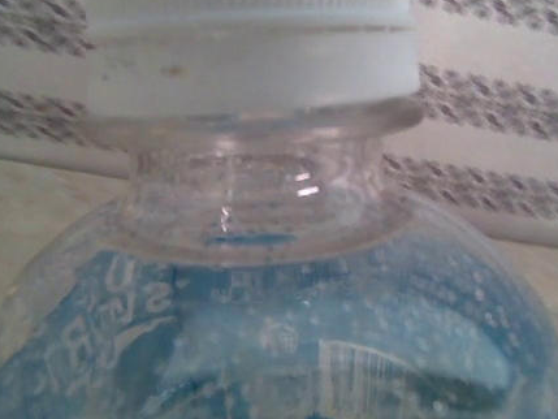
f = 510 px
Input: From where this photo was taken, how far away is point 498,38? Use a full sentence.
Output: Relative to the camera, point 498,38 sits at a depth of 53.9 centimeters.
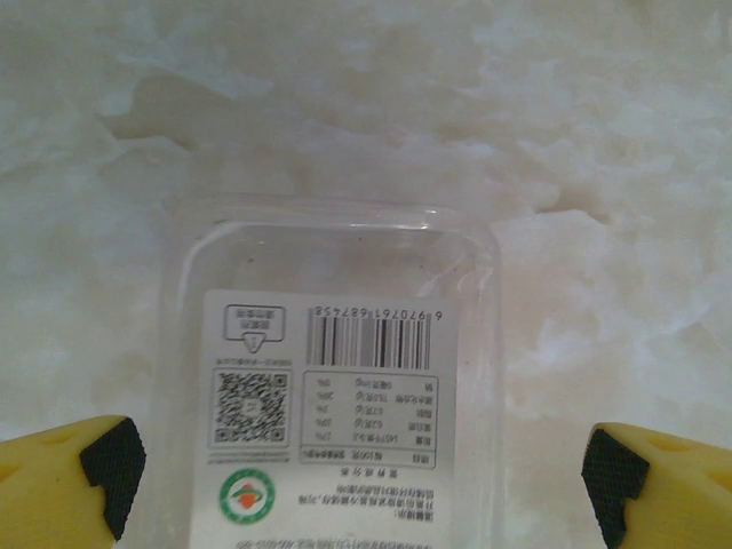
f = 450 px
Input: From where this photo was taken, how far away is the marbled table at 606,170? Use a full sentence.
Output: Relative to the camera, the marbled table at 606,170 sits at a depth of 16.9 centimeters.
